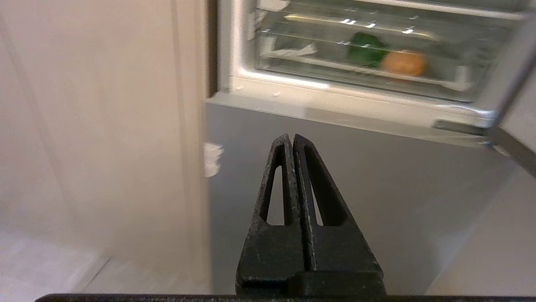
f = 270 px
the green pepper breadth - 7.5 centimetres
